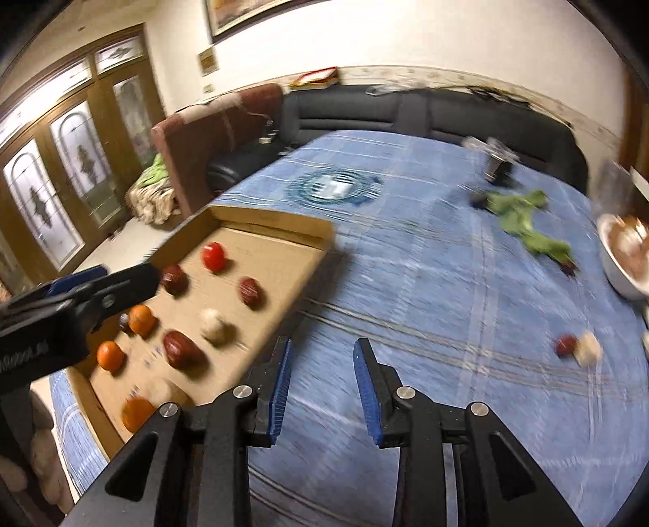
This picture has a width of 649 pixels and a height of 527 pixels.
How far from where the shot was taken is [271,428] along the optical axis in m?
0.064

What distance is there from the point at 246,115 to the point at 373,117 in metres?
0.820

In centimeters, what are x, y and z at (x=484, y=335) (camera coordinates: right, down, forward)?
(14.1, 4.8, 17.7)

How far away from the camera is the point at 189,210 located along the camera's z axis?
1.385 m

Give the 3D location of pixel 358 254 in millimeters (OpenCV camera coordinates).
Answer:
(41, -27, 263)

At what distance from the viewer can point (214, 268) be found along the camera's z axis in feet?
0.854

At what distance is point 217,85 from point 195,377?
2648 mm

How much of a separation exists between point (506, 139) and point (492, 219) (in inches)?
38.41

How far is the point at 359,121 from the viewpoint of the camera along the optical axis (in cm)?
114.9

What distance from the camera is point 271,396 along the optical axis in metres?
0.075

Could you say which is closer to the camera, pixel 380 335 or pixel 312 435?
pixel 312 435

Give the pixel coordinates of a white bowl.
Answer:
(621, 276)

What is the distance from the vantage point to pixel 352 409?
6.22 inches

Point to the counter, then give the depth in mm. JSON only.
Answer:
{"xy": [446, 284], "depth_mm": 218}

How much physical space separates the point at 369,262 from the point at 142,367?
25.6 centimetres

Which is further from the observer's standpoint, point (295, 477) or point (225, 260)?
point (225, 260)

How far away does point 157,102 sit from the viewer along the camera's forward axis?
2.063 meters

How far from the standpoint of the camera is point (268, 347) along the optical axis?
0.585 ft

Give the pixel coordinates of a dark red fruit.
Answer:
(566, 345)

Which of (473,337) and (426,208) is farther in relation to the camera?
(426,208)
